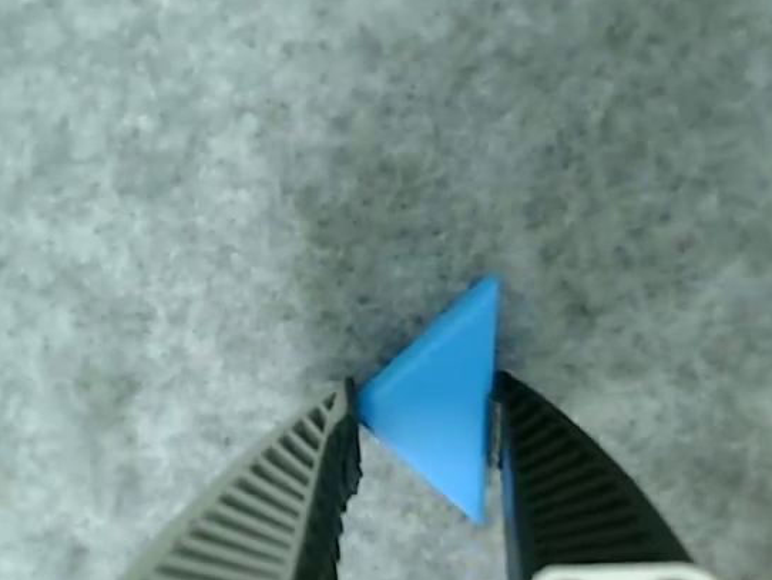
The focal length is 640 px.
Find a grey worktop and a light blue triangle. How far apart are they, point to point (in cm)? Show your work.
Grey worktop: pixel (628, 141), depth ≈ 11.2 cm
Light blue triangle: pixel (446, 399), depth ≈ 11.7 cm
Difference in the image plane ≈ 5.5 cm
Depth difference = 11.7 − 11.2 = 0.5 cm
Straight-line distance = √(difference in the image plane² + depth difference²) = √(5.5² + 0.5²) = 5.5 cm
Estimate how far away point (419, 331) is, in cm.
12.3
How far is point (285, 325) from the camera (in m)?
0.123
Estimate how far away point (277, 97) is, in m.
0.109
